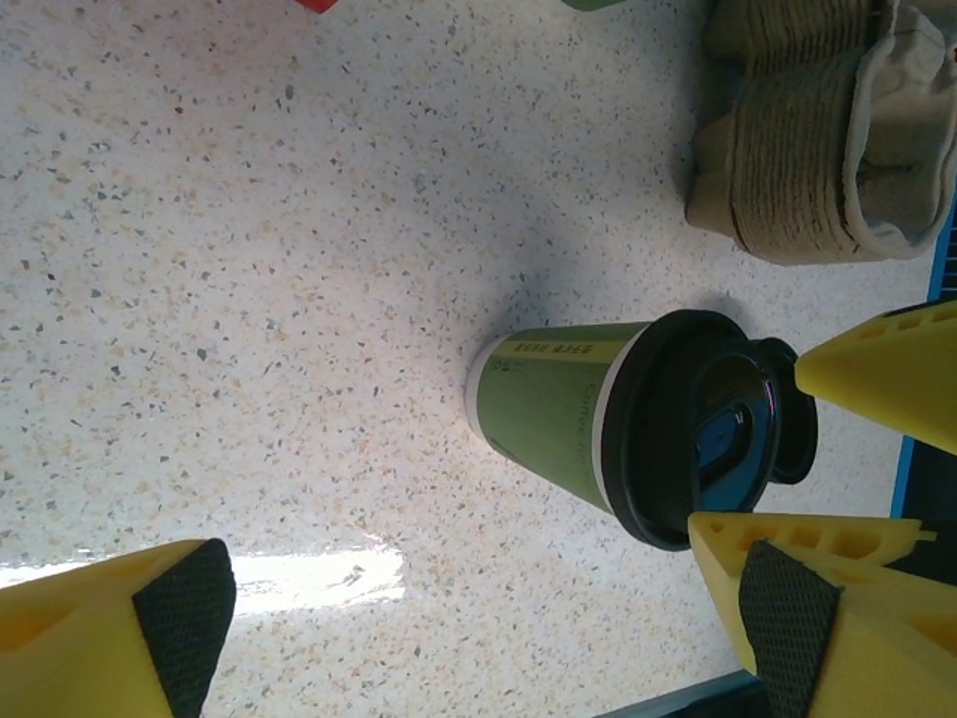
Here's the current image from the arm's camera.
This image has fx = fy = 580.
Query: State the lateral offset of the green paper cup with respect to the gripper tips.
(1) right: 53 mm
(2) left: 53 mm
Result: (1)
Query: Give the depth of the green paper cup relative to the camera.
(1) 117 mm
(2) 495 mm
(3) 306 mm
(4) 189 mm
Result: (4)
